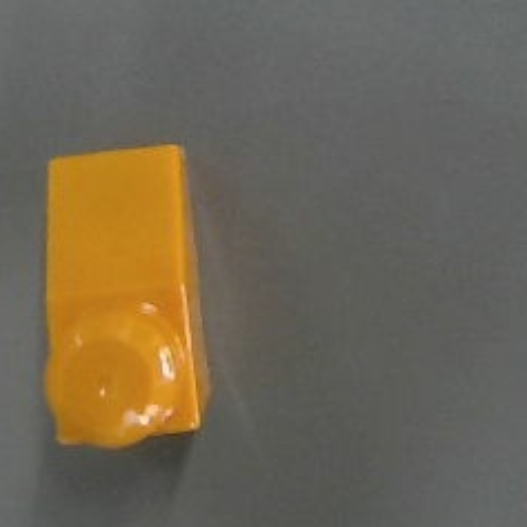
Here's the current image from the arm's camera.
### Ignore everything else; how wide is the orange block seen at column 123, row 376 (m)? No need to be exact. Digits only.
0.03

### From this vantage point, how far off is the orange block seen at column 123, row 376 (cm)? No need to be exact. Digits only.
20

